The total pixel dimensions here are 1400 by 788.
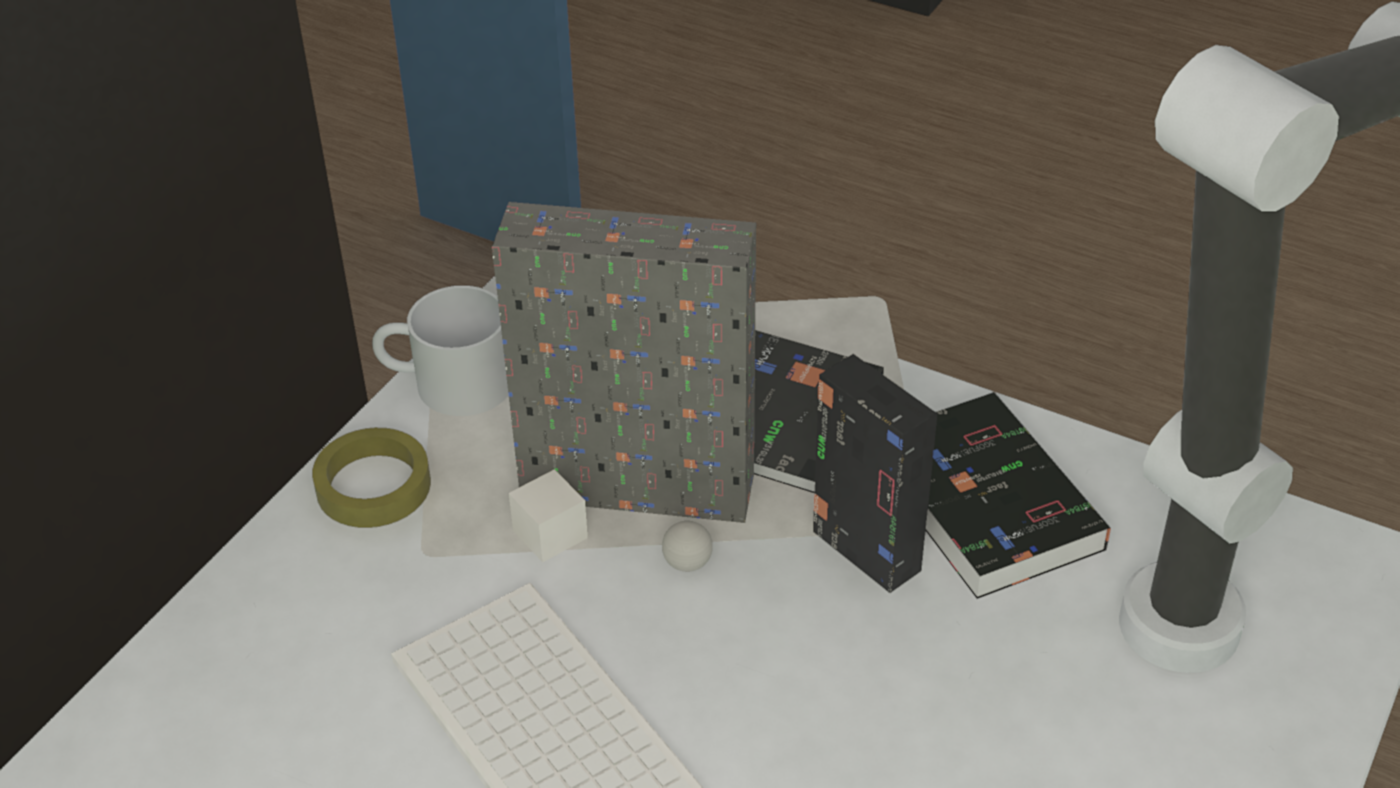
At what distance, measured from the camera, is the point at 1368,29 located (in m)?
1.420

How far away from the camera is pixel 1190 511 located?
1.396m

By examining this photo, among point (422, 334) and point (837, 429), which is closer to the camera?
point (837, 429)

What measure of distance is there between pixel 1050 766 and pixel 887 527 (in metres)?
0.226

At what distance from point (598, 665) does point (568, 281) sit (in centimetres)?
30.5

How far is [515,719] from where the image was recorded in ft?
4.763

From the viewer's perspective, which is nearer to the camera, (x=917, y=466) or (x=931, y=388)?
(x=917, y=466)

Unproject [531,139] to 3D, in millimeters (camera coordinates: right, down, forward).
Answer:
(-269, -406, 2996)

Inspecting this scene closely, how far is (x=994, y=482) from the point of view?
1612 millimetres

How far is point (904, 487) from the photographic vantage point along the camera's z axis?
58.22 inches

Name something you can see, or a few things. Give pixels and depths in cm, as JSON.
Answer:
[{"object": "ball", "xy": [687, 546], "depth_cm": 155.1}]

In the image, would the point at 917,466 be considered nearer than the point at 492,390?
Yes

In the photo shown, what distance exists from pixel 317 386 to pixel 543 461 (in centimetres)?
65.1

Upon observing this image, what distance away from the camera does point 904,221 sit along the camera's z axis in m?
3.228

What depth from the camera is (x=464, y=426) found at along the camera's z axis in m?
1.713

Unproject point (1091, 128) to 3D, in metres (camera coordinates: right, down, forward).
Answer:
(0.713, -0.484, 3.424)

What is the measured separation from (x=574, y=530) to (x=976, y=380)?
144.7 centimetres

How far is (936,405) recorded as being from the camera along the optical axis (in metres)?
1.726
